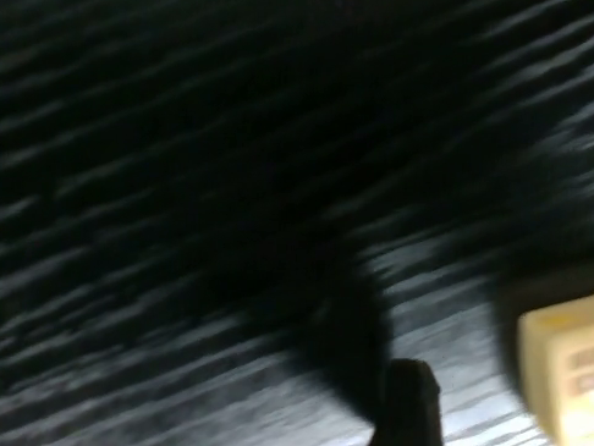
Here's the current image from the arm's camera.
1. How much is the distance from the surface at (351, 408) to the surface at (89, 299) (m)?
0.047 m.
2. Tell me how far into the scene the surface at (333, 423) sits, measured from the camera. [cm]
12.7 cm.
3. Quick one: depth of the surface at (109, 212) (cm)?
11.4 cm.
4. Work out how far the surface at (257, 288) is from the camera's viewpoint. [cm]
11.9 cm.
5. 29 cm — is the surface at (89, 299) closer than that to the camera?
Yes.
